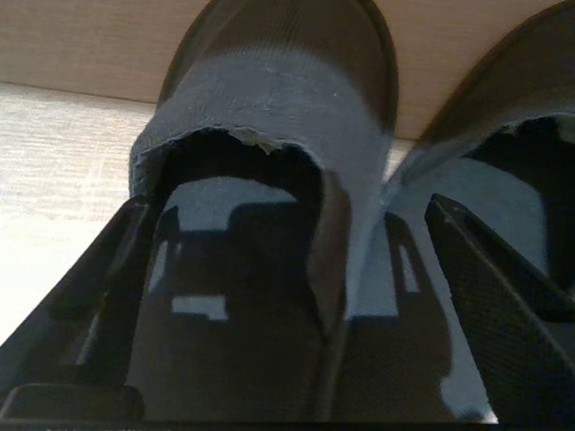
From where the picture was taken, point (16,119) is about 16.3 centimetres away.
A straight line from point (427,18) to point (474,45) would be 2.7 centimetres long.
Measured in 3D, the distance from point (398,212) to point (150,39) is 14.1 centimetres.
From the viewpoint of this photo, point (474,45) is 20.2 centimetres away.
In terms of distance to the camera, between point (445,36) and point (398,212) the larger belongs to point (445,36).
Of point (91,227) and point (150,39), the lower depth value goes to point (91,227).
The camera is separated from point (427,18) by 20.3 centimetres.
